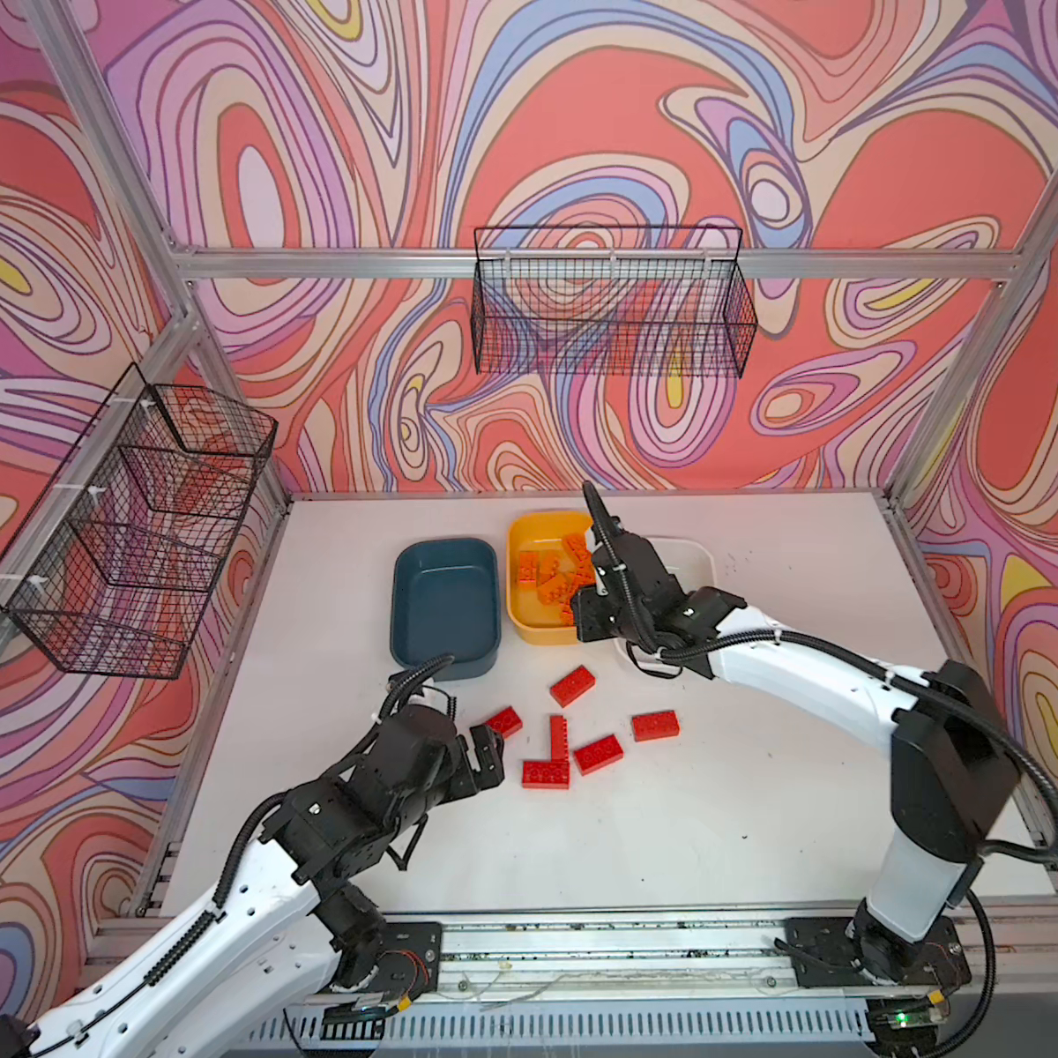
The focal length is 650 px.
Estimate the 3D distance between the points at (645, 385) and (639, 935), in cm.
83.0
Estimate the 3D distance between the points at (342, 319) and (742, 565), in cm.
78.0
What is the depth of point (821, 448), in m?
1.228
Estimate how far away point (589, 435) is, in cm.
119.6
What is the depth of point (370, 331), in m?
1.035
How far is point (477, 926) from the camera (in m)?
0.780
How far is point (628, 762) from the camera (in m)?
0.906
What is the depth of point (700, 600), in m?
0.647
